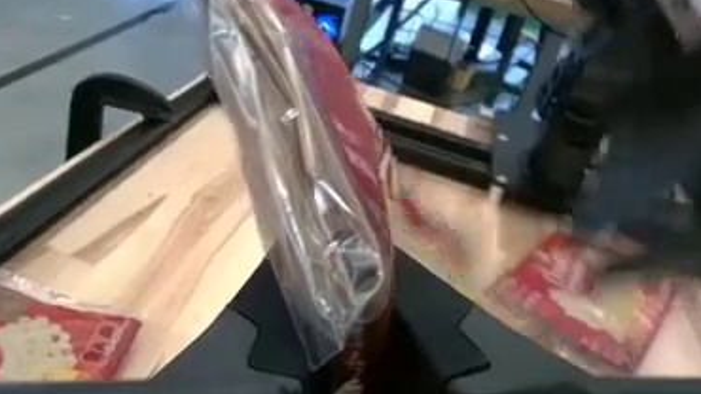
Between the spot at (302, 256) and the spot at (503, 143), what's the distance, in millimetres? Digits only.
633
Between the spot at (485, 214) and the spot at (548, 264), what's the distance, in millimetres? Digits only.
84
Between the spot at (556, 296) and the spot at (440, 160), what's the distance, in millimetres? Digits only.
193
